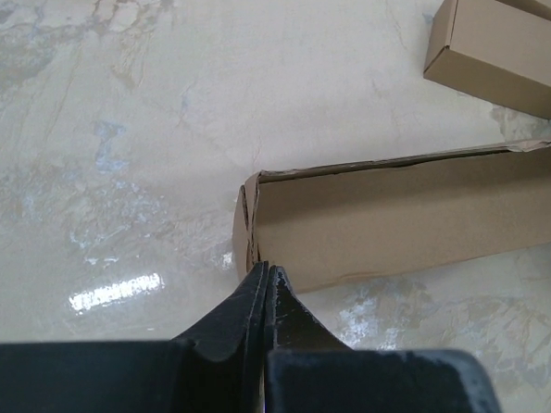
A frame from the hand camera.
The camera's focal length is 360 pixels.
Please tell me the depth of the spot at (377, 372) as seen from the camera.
about 3.1 centimeters

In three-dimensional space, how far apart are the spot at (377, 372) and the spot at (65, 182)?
about 39.0 centimeters

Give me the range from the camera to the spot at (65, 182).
about 35.6 centimeters

